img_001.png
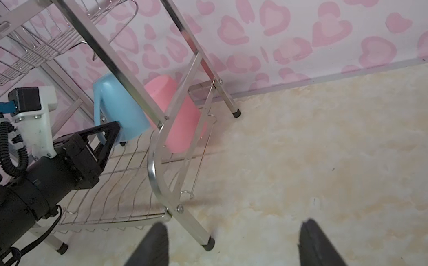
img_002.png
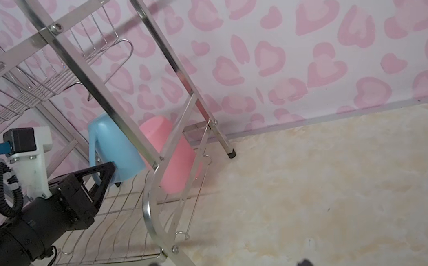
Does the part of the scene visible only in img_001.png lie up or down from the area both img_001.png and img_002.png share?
Down

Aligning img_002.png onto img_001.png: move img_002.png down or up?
Up

